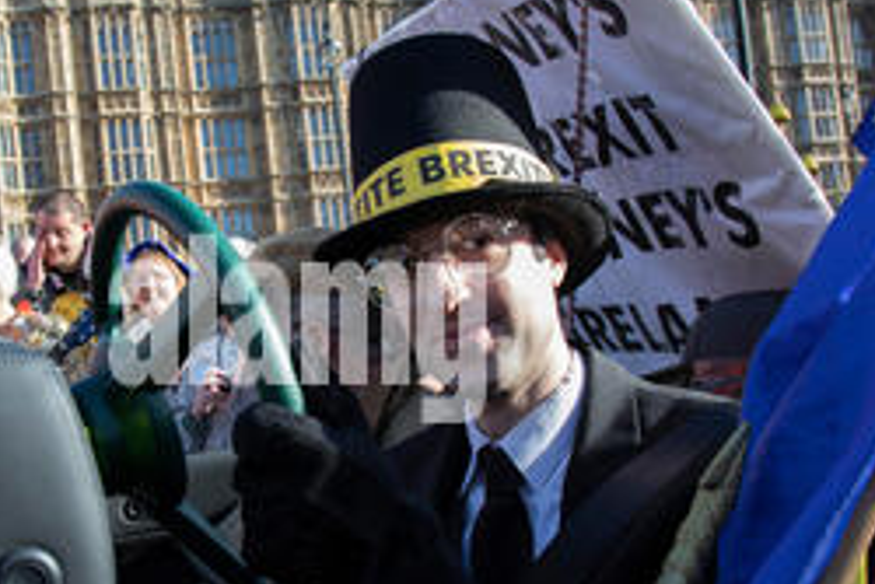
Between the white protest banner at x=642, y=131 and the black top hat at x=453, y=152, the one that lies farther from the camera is the white protest banner.
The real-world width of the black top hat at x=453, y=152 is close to 0.27 meters.
